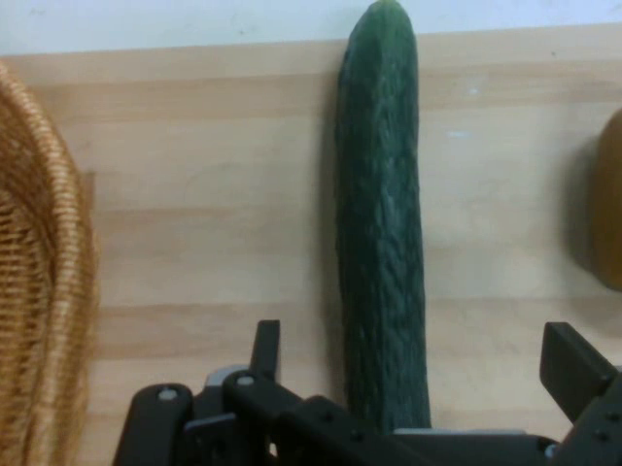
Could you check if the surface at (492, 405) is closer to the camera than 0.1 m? no
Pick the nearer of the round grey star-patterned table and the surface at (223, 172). The camera can't see the round grey star-patterned table from here.
